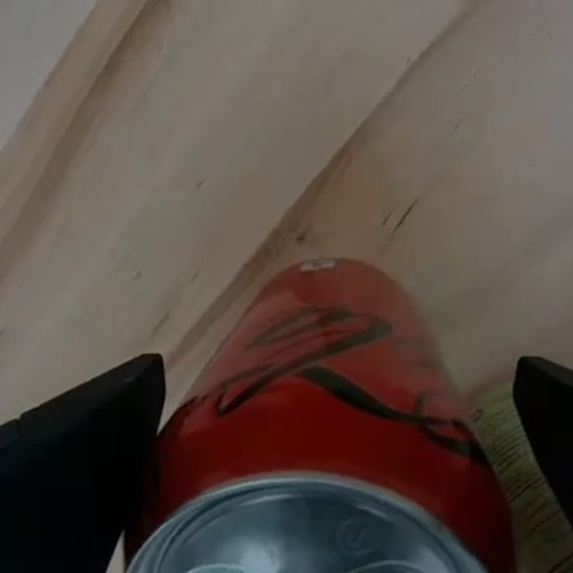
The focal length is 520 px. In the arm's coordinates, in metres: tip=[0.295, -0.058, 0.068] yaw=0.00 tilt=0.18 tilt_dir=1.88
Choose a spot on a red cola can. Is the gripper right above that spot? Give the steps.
Red cola can: at (327, 366)
Where the gripper would land: (345, 381)
Offset right in the image ≈ -0.004 m
Offset up in the image ≈ 0.010 m
Image right, in the arm's axes = (cos(yaw), sin(yaw)) = (cos(0.00), sin(0.00)) = (1.000, 0.000)
Image up, in the arm's axes = (-sin(yaw), cos(yaw)) = (0.000, 1.000)
Move = offset right × image right + offset up × image up = -0.004 × (1.000, 0.000) + 0.010 × (0.000, 1.000) = (-0.004, 0.010) m
New position = tip + move = (0.295, -0.058) + (-0.004, 0.010) = (0.291, -0.048) m
Distance to move = √((-0.004)² + 0.010²) = 0.011 m
Lined up (within 0.02 m)? 0.011 < 0.02, so yes
